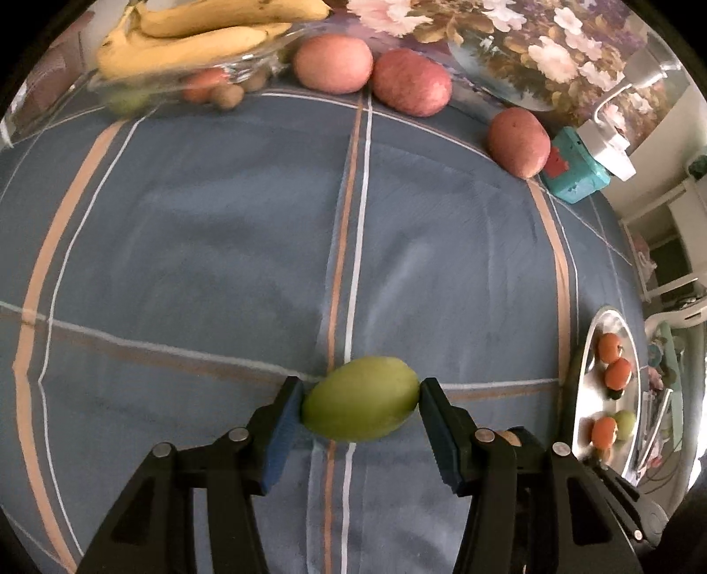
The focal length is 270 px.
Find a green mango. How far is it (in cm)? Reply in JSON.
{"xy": [364, 399], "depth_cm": 10.0}
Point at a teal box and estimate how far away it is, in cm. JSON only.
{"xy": [570, 174], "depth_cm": 22.4}
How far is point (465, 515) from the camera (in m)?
0.131
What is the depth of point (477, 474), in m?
0.062
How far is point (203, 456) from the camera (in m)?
0.067
